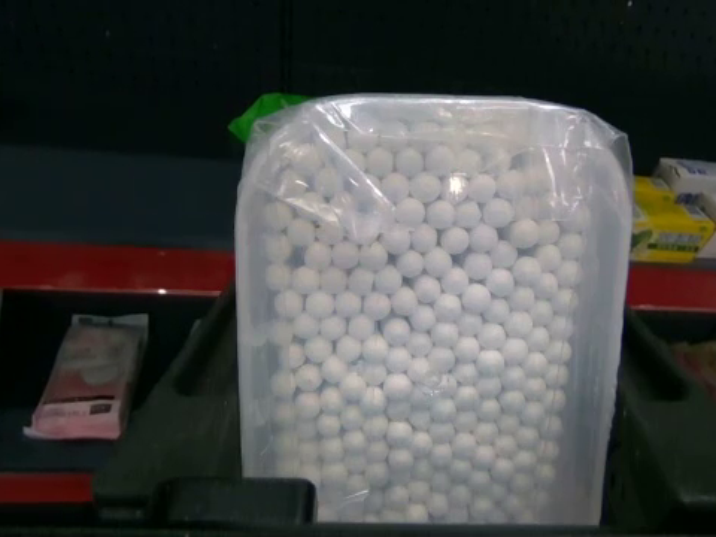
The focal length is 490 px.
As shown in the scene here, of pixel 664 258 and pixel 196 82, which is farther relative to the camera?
pixel 196 82

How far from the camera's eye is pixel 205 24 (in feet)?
1.897

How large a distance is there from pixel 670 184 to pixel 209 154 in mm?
472

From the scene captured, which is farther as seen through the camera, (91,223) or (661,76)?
(661,76)

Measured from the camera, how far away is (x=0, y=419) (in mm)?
707

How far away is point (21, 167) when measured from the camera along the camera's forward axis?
0.465 m

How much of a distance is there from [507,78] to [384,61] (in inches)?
6.51

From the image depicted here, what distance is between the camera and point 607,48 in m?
0.616

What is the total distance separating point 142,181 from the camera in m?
0.468

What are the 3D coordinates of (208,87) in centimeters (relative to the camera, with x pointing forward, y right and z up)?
(61.5, -18.9, 22.8)

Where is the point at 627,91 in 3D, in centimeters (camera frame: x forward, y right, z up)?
(64.9, 36.6, 24.1)

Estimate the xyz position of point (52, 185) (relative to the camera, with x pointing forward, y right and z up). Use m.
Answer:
(0.447, -0.278, 0.075)

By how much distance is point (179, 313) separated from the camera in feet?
2.828

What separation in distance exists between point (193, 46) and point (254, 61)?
0.241ft

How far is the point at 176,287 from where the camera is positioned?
0.410 m

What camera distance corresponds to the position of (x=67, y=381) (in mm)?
729

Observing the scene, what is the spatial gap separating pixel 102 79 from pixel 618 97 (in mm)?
674

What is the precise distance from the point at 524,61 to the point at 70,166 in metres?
0.541

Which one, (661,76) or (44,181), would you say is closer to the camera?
(44,181)

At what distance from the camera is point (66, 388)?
720 millimetres

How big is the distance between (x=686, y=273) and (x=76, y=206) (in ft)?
1.814
